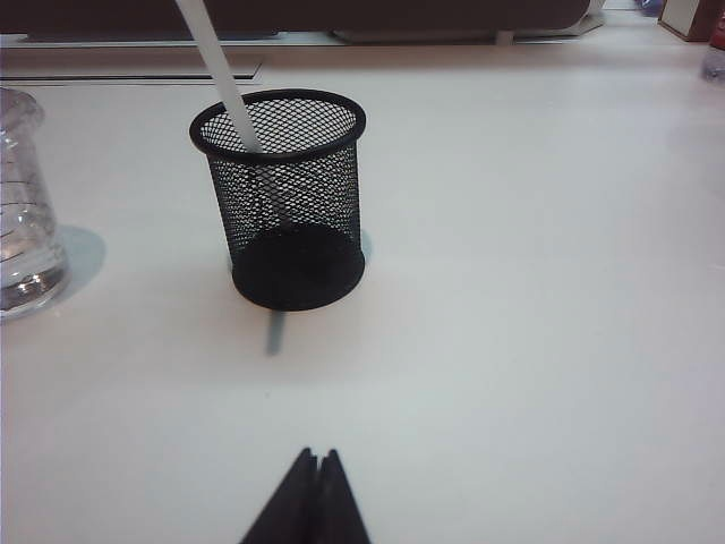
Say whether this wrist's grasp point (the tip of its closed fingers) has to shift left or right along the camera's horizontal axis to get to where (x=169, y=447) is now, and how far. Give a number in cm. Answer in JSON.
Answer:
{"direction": "left", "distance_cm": 8.1}

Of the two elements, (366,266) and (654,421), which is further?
(366,266)

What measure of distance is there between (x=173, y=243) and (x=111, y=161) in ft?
0.500

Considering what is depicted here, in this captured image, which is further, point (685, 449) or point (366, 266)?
point (366, 266)

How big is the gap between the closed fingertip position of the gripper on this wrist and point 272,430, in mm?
152

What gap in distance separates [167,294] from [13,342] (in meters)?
0.083

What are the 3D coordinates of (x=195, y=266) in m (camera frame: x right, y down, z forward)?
(-0.113, -0.002, 0.335)

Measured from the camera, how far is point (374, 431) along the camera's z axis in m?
0.238

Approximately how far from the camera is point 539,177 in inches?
16.64

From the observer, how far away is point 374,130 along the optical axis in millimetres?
498

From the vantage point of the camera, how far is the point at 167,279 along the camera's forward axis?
0.326 m

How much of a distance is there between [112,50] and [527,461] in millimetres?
744

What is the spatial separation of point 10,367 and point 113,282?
0.074 m

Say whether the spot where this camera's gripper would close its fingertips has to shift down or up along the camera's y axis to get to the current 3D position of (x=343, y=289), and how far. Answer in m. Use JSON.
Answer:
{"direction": "up", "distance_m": 0.026}

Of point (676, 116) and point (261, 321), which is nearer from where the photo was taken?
point (261, 321)

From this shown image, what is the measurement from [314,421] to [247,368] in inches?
1.93

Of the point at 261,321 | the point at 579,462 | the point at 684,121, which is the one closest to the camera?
the point at 579,462

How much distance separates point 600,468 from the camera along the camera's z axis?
8.76 inches

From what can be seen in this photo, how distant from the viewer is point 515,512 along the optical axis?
208 millimetres

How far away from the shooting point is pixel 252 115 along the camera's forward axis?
0.302 m

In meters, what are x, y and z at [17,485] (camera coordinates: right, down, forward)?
(-0.150, 0.092, 0.219)

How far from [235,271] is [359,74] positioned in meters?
0.397

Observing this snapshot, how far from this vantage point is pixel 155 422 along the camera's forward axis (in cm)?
24.3

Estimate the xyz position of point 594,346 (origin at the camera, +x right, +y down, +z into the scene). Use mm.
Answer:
(121, 41, 278)

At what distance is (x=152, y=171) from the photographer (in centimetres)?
43.6

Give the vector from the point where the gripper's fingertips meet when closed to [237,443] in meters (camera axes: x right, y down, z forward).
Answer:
(-0.051, 0.041, 0.138)

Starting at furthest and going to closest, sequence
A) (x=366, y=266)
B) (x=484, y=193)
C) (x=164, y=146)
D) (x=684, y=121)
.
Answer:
(x=684, y=121), (x=164, y=146), (x=484, y=193), (x=366, y=266)
